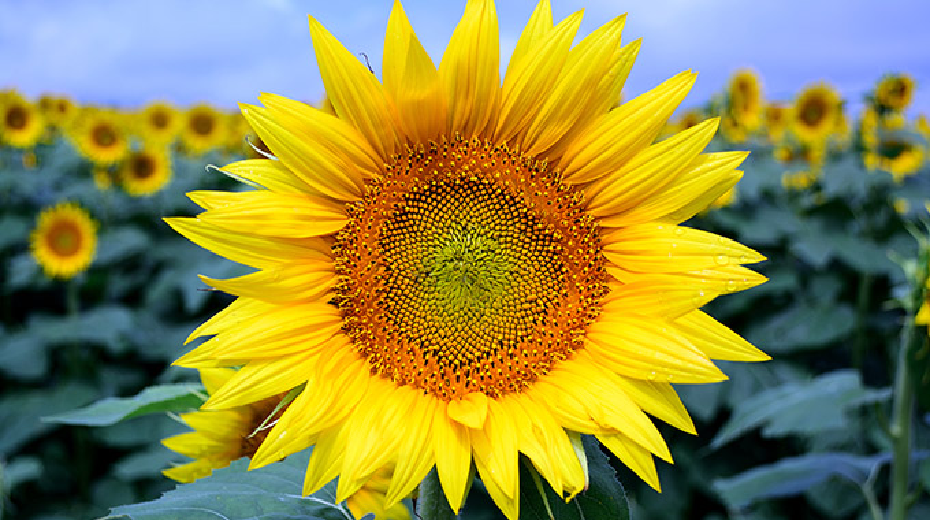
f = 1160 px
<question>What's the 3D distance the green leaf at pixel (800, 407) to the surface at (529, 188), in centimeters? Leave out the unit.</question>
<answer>56.2</answer>
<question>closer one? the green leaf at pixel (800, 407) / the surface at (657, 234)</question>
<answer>surface at (657, 234)</answer>
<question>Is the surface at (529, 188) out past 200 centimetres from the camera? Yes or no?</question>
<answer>no</answer>
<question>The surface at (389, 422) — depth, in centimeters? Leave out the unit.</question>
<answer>63.4</answer>
